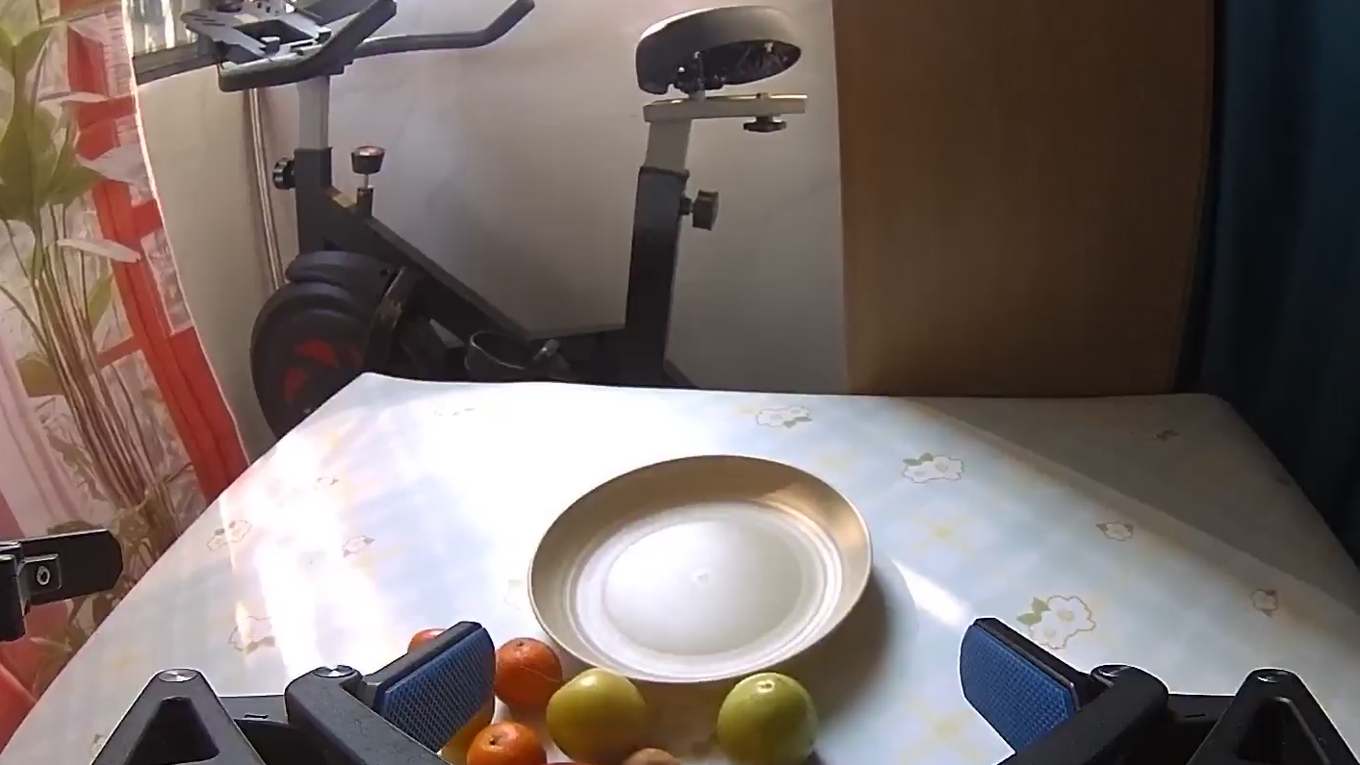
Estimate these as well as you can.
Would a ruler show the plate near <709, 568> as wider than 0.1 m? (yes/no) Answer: Yes
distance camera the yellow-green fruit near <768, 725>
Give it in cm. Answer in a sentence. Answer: The distance from the camera to the yellow-green fruit near <768, 725> is 28.1 cm.
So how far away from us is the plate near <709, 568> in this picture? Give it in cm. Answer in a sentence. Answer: The estimated depth of the plate near <709, 568> from the camera is 41.9 cm.
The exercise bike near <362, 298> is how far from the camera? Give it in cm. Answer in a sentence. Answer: The range from the camera to the exercise bike near <362, 298> is 101.1 cm.
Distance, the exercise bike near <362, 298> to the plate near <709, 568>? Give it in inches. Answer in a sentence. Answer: The segment joining the exercise bike near <362, 298> and the plate near <709, 568> has a length of 34.4 in.
